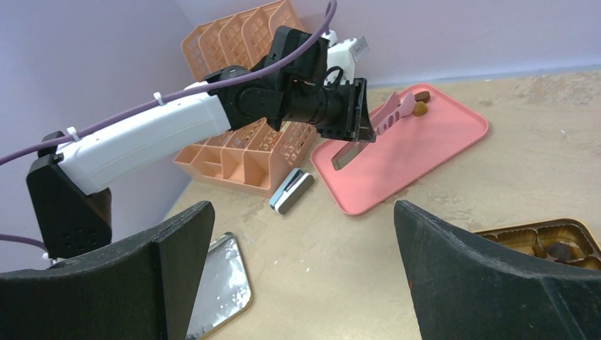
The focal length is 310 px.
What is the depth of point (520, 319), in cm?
6.2
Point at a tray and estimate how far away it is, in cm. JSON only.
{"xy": [424, 139], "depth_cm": 58.8}
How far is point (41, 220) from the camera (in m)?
0.330
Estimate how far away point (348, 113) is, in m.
0.462
